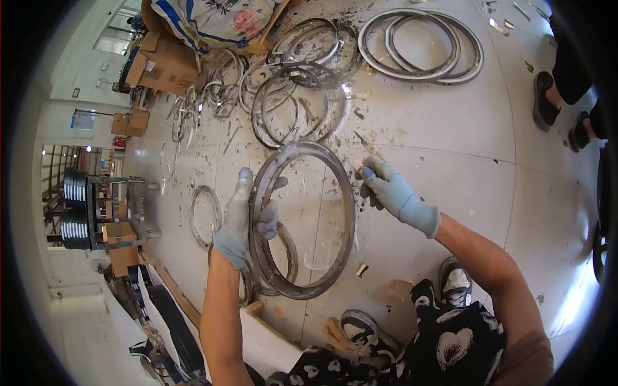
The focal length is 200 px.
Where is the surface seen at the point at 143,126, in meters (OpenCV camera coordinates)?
(-2.351, -0.932, 1.904)

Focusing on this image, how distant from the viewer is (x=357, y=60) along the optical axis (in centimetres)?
55.5

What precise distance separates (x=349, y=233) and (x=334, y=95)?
450 mm

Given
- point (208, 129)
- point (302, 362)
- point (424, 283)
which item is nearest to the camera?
point (424, 283)

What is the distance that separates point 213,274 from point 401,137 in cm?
55.6

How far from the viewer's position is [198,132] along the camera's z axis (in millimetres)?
1055

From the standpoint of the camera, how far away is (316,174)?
63.8cm

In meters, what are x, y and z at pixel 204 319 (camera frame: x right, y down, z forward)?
(-0.175, 0.207, 0.240)

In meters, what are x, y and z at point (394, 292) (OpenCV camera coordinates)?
(0.244, 0.291, 0.495)

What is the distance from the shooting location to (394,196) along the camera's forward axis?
11.14 inches

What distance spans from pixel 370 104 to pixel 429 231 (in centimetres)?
43.7

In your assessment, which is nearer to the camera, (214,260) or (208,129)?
(214,260)

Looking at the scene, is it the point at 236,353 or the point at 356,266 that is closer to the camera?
the point at 236,353

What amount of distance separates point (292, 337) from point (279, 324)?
83mm

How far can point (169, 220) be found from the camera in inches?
51.99

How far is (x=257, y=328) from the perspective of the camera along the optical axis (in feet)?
2.10

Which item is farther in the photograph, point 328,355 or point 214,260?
point 328,355

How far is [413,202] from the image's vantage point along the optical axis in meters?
0.27

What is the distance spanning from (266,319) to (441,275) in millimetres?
754

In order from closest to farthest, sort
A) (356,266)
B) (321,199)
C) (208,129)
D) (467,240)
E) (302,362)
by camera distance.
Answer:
1. (467,240)
2. (302,362)
3. (356,266)
4. (321,199)
5. (208,129)

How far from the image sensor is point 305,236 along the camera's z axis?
660 millimetres

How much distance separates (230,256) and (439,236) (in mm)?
327

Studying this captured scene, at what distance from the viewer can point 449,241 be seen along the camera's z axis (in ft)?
0.80
